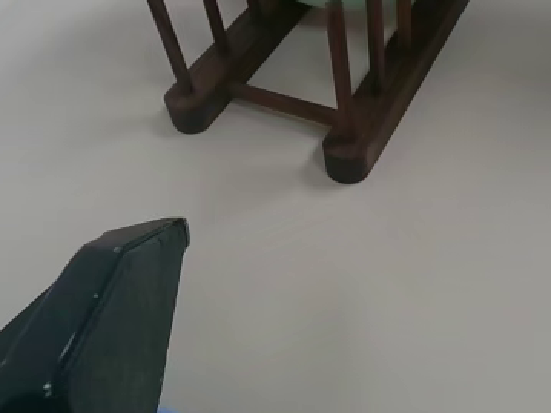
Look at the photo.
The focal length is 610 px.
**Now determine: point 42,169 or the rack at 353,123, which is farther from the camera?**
point 42,169

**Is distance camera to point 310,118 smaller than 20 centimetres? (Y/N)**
N

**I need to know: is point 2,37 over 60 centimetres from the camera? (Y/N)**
N

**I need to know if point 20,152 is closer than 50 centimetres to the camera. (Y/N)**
Y

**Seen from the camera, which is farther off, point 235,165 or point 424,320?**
point 235,165

